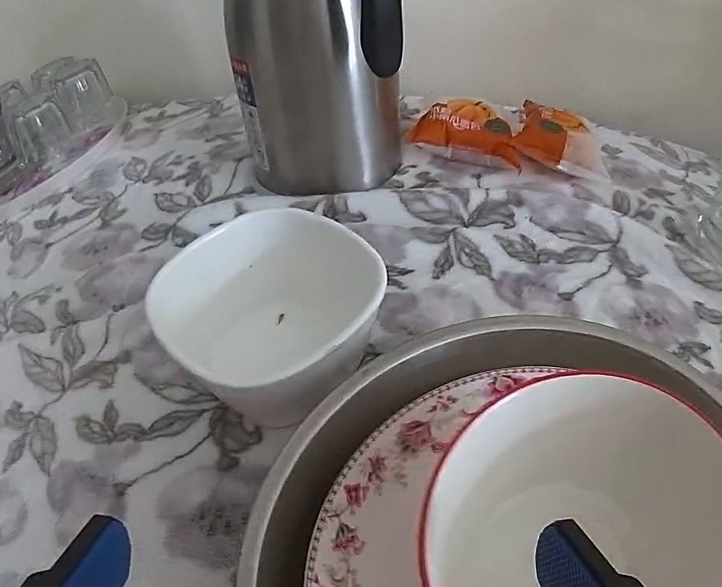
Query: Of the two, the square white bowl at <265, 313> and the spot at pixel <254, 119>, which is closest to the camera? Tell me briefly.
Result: The closer one is the square white bowl at <265, 313>.
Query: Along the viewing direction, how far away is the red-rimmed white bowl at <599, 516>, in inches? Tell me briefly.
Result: The camera is 6.6 inches from the red-rimmed white bowl at <599, 516>.
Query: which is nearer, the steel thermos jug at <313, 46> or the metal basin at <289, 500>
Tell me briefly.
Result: The metal basin, it seems.
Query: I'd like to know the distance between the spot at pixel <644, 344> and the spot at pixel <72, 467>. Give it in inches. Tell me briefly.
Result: About 12.1 inches apart.
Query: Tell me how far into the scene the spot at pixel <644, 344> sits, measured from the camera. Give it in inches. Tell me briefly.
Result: Maybe 8.0 inches.
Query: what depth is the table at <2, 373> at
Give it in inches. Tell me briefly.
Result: Approximately 10.8 inches.
